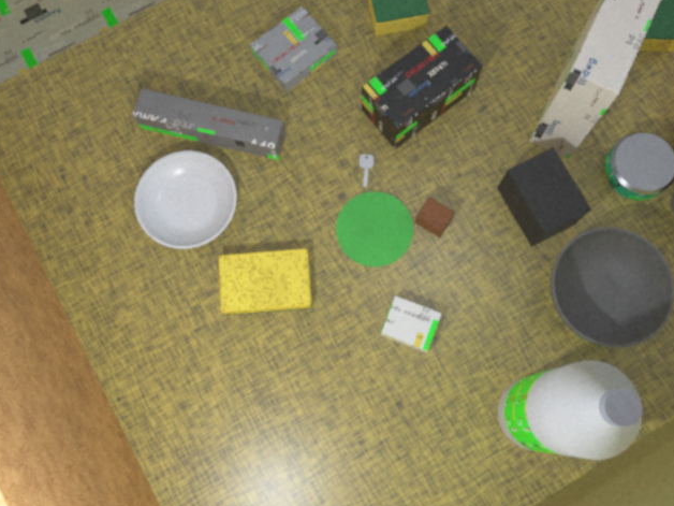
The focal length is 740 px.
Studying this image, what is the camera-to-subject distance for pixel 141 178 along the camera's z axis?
3.101 ft

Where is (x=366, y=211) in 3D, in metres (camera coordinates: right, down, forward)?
(0.038, -0.054, 0.949)

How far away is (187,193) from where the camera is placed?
96.2cm

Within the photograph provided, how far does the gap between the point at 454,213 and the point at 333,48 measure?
10.90 inches

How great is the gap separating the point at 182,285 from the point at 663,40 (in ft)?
2.316

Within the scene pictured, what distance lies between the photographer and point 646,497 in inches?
36.85

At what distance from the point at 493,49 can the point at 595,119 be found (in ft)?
0.717

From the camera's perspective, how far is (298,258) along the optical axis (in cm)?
91.1

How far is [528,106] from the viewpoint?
980 mm

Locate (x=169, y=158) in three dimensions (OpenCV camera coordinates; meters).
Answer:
(-0.216, -0.121, 0.952)

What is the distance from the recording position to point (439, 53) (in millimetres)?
922

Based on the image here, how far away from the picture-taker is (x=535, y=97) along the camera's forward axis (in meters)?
0.983

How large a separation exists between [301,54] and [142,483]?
57.1cm

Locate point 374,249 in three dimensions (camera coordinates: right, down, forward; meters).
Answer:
(0.047, -0.004, 0.937)

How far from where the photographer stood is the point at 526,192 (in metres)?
0.877

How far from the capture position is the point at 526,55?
3.271ft
